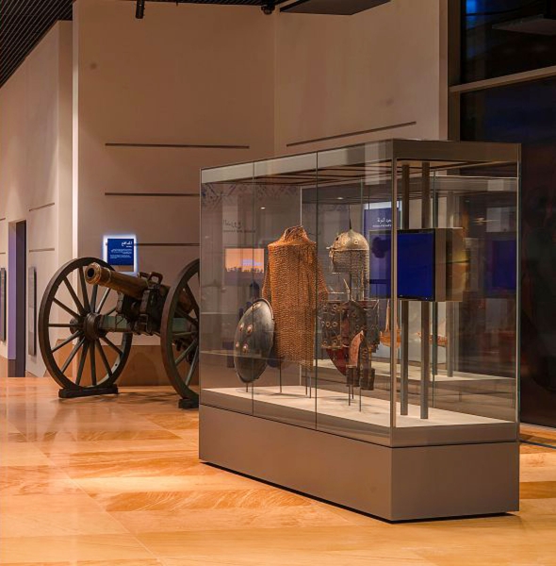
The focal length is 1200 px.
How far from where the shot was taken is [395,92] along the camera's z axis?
10.2 meters

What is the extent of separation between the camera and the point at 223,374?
6742 millimetres

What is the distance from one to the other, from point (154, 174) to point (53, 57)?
86.7 inches

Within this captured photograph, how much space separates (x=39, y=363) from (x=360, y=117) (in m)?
6.02

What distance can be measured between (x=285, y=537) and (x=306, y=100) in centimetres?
725

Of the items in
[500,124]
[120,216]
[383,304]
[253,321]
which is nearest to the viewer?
[383,304]

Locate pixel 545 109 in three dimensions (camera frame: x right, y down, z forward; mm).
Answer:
(1956, -1266, 8797)

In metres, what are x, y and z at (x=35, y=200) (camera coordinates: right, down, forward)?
(-2.98, -1.01, 14.76)

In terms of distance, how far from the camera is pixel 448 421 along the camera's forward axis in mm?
5398

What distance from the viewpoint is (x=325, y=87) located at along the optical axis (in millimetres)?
11305

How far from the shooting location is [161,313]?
10.5 m

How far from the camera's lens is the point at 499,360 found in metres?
5.41

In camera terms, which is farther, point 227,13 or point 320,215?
point 227,13

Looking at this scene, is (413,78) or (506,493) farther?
(413,78)

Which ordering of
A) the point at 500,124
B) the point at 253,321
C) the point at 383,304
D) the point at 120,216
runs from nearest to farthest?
1. the point at 383,304
2. the point at 253,321
3. the point at 500,124
4. the point at 120,216

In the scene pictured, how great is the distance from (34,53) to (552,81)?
7.80 m

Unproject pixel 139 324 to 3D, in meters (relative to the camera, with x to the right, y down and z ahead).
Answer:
(-1.20, 0.35, 10.38)

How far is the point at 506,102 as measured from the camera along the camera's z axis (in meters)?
9.20

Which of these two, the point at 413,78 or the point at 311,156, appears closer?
the point at 311,156

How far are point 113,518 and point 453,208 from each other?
206 centimetres

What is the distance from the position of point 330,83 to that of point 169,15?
196 cm

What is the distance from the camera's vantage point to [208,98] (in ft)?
39.9

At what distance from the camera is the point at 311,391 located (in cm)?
588
